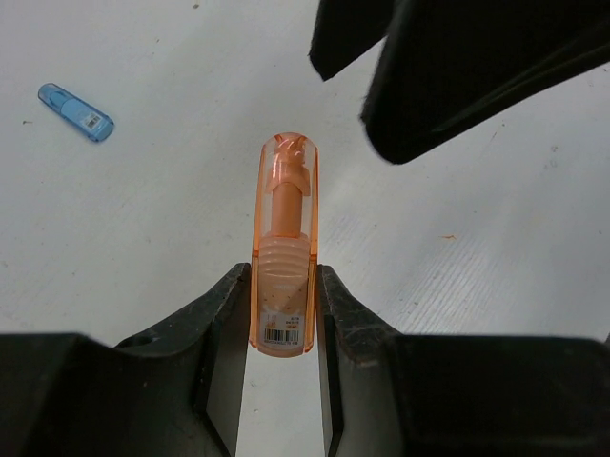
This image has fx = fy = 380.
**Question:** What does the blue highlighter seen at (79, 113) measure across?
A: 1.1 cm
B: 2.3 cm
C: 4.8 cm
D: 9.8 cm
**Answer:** B

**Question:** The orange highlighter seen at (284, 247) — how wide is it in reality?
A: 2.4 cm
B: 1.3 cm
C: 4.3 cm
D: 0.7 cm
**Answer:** A

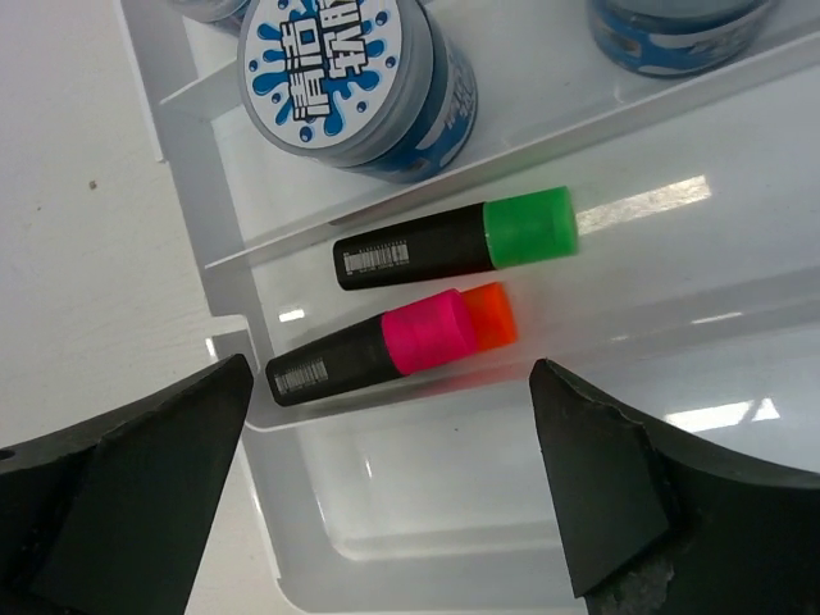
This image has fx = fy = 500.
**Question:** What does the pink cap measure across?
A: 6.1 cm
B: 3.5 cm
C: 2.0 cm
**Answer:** B

